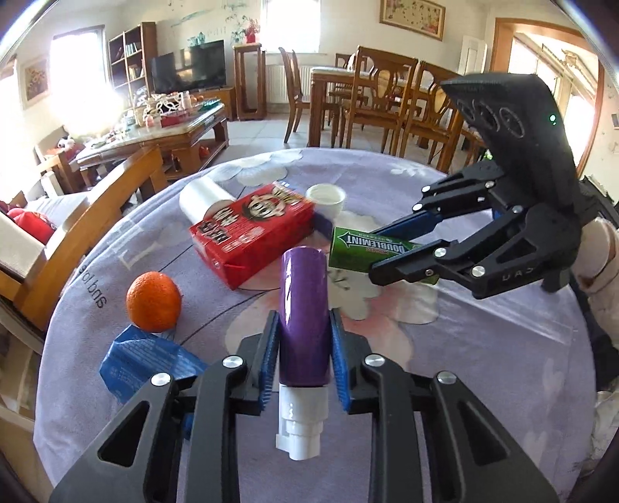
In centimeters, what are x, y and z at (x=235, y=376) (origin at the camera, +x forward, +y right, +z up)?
(6.8, -2.2, -3.8)

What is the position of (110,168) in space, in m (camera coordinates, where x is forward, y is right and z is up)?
(1.476, -1.720, 0.807)

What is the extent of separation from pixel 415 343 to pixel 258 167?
254mm

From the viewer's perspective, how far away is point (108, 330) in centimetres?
13.0

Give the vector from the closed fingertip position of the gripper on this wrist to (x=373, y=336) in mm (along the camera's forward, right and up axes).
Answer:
(16, 45, -16)

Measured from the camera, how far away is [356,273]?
18.0 centimetres

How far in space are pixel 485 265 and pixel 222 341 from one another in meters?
0.161

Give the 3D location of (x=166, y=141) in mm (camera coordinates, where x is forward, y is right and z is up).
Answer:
(1273, -931, 794)

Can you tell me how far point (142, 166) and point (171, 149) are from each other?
73.6 centimetres

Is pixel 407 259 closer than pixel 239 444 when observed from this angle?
No

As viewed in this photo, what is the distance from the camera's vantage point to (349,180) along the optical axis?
0.874 feet

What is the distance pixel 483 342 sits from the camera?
0.443 feet

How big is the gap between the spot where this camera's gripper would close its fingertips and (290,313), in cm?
2.9

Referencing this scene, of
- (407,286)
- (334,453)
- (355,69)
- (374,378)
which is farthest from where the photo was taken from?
(355,69)

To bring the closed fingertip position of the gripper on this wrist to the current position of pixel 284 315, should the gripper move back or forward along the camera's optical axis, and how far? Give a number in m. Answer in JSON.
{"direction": "back", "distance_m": 0.025}

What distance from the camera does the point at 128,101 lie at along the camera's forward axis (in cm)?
231.4

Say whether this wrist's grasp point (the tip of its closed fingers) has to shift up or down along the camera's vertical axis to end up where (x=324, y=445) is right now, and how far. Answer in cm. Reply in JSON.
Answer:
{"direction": "down", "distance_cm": 6.8}

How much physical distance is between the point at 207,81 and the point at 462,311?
139.58 inches

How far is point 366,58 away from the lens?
1.121 m

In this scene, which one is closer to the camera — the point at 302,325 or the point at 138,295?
the point at 302,325

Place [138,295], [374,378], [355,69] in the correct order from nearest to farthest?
1. [374,378]
2. [138,295]
3. [355,69]

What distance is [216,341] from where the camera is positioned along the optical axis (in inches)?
5.57

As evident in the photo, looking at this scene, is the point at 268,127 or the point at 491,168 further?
the point at 268,127

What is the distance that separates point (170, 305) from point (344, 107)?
1.927 meters

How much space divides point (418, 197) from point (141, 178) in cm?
96.5

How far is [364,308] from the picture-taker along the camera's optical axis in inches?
6.32

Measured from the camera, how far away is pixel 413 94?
4.098ft
